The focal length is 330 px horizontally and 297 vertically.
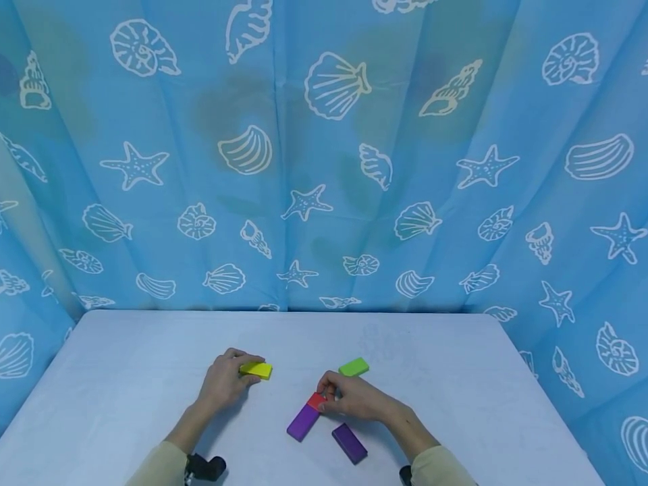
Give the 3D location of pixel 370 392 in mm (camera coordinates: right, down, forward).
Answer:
(76, 278, 570)

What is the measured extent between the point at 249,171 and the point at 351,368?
477 mm

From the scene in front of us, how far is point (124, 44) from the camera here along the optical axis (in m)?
0.42

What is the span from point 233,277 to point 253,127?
1.238 feet

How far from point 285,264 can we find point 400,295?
0.29 meters

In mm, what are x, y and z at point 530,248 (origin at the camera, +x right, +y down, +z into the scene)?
(442, 14, 761)

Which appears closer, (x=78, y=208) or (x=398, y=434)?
(x=398, y=434)

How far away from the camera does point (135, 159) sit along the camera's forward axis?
1.719 ft

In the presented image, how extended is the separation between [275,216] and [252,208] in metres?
0.05

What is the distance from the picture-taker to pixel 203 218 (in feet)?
2.09

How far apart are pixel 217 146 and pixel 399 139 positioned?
0.30 metres

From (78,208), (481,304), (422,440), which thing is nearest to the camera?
(422,440)

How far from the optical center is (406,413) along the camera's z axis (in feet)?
1.74

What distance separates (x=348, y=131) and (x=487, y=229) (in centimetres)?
37.7

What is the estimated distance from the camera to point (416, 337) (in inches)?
30.94

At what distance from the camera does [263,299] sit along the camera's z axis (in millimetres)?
794

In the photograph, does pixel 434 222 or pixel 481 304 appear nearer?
pixel 434 222

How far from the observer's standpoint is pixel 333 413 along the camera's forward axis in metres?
0.61

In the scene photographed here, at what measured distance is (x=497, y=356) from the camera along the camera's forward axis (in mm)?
750

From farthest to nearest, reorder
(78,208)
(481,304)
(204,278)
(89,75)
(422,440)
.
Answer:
(481,304)
(204,278)
(78,208)
(422,440)
(89,75)

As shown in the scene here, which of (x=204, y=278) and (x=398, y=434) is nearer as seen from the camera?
(x=398, y=434)

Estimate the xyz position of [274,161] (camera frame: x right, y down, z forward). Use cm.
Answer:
(-8.4, -15.1, 55.5)

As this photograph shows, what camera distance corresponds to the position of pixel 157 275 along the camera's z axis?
70.3 cm
